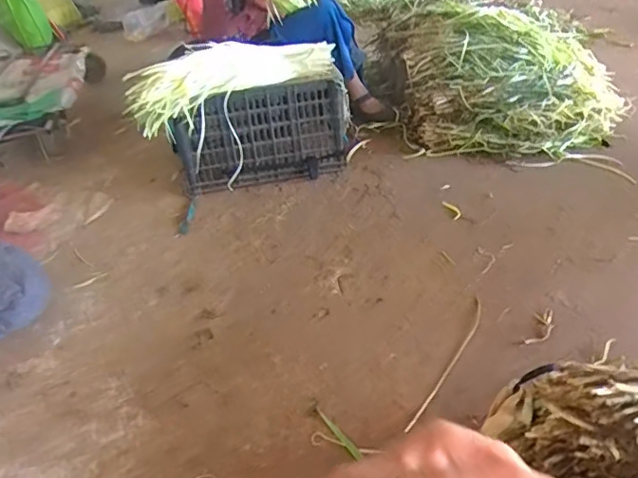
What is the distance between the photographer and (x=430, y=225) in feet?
4.693

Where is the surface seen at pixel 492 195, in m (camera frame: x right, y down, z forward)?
(0.472, -0.118, 1.493)

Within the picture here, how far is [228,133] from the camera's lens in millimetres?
1609

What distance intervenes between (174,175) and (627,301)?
130.2cm

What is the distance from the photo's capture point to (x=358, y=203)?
1548 millimetres

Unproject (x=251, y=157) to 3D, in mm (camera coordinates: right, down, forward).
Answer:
(-203, -242, 1624)

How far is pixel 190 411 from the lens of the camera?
1003 millimetres

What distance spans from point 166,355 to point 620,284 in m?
0.965

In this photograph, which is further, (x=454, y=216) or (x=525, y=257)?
(x=454, y=216)

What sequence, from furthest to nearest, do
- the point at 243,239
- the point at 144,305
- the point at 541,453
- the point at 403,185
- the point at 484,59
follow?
the point at 484,59
the point at 403,185
the point at 243,239
the point at 144,305
the point at 541,453

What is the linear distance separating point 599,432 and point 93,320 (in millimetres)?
1046

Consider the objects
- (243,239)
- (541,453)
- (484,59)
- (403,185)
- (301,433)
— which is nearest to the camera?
(541,453)

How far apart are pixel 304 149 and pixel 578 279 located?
855 mm

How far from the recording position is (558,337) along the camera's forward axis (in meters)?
1.057

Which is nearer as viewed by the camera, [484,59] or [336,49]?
[336,49]

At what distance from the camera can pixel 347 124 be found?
5.440ft

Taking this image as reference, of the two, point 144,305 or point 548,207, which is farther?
point 548,207

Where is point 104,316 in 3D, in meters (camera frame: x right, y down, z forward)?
(-0.489, 0.177, 1.241)

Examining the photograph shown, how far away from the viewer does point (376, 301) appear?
3.889ft

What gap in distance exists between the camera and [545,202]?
148.2 centimetres

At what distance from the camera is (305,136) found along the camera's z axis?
1.662 m

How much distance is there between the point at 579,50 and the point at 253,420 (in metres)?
1.879

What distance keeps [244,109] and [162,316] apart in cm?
66.9
